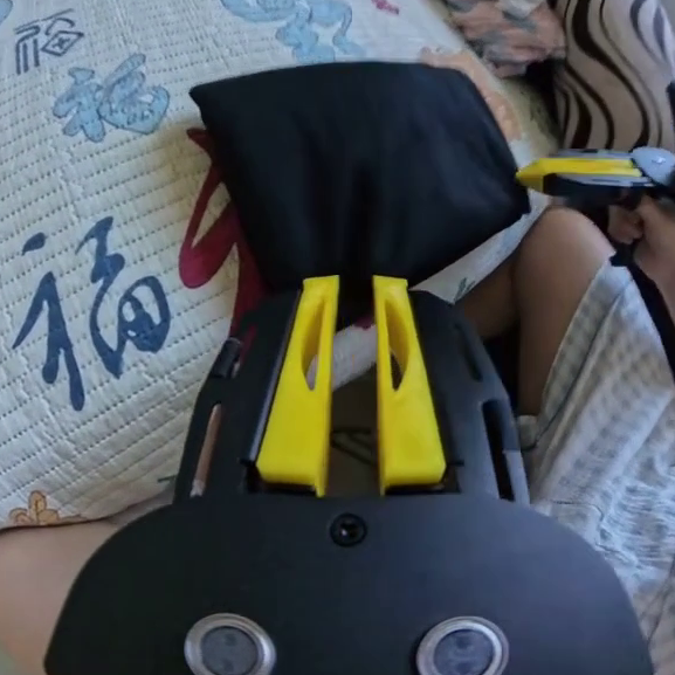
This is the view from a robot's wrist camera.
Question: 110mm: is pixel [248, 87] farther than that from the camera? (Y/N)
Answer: Y

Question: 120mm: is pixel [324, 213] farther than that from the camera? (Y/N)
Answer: Y

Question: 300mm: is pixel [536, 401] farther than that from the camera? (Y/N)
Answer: Y

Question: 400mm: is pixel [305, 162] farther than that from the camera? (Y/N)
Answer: N

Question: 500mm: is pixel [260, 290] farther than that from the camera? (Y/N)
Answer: N

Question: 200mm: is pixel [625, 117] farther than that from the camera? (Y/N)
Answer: Y

